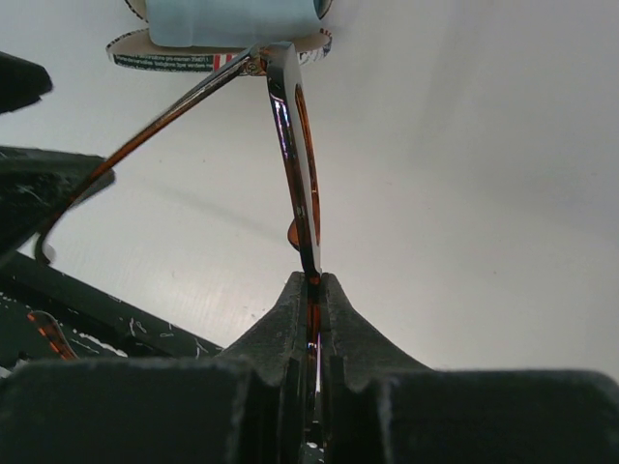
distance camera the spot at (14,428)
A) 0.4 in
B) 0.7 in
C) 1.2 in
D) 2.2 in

C

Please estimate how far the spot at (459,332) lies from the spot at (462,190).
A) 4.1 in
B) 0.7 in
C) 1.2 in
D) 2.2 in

A

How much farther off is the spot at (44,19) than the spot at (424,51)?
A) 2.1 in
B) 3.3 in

A

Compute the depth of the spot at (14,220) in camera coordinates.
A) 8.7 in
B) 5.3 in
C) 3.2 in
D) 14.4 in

B

